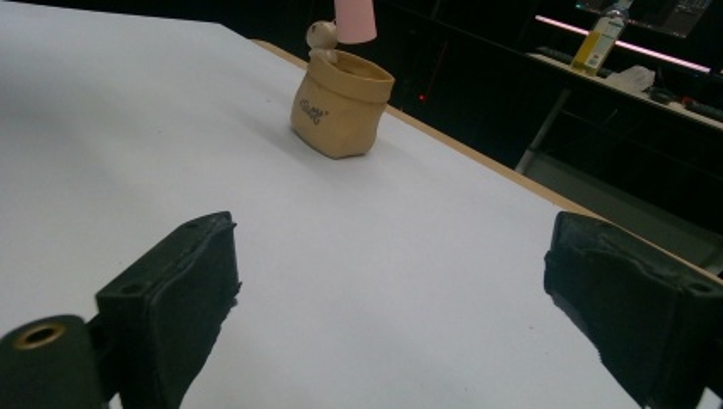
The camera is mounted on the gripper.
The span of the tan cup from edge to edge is 8 centimetres.
